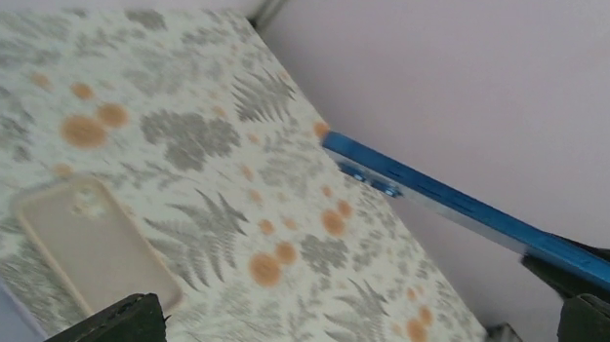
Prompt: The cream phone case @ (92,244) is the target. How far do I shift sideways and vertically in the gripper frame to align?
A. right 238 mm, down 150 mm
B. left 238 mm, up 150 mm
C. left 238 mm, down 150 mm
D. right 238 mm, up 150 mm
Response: C.

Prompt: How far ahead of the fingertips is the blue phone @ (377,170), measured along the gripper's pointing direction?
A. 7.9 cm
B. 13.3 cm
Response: A.

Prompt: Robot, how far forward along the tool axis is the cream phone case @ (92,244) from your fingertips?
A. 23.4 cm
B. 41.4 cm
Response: A.

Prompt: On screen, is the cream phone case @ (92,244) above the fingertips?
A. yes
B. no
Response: A.

